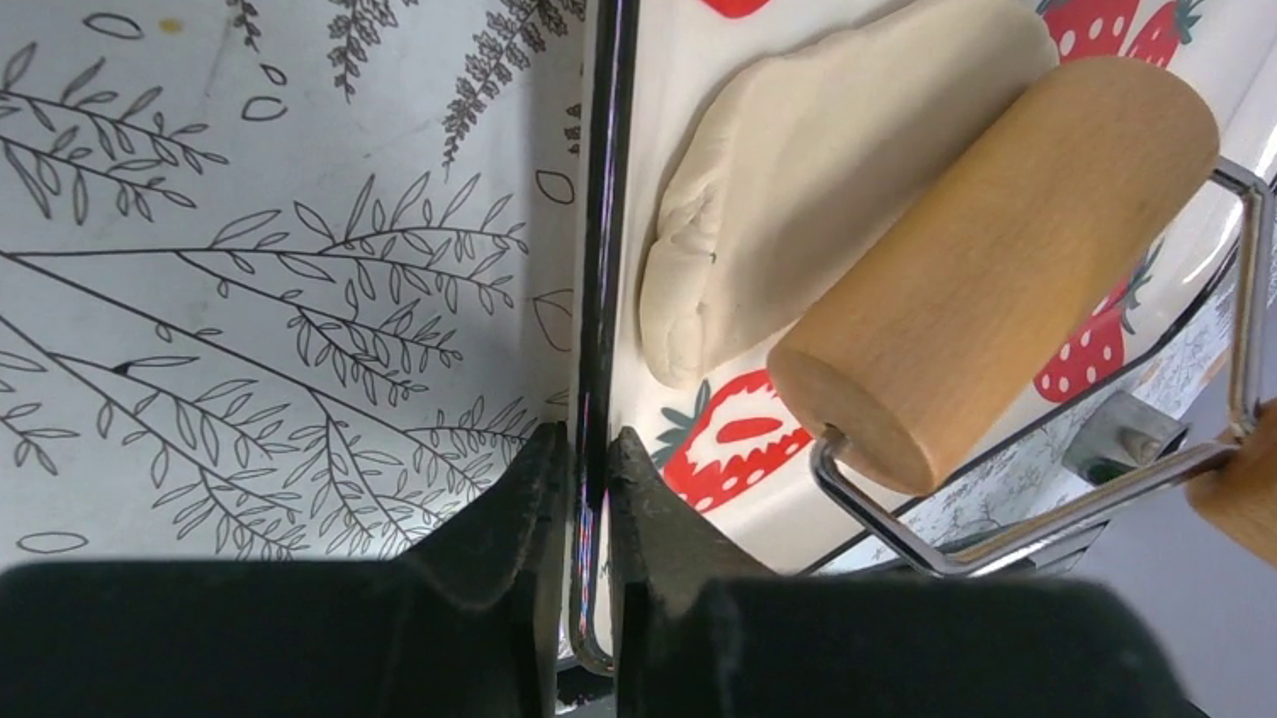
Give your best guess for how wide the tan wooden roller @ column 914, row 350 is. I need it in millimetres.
Best guess: 38mm.
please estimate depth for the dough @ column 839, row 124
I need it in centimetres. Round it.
Roughly 14cm.
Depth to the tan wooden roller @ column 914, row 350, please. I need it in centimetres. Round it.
Approximately 13cm.
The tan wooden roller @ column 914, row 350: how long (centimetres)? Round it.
around 10cm
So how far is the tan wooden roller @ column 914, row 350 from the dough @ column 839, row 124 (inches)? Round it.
Straight line: 2in.
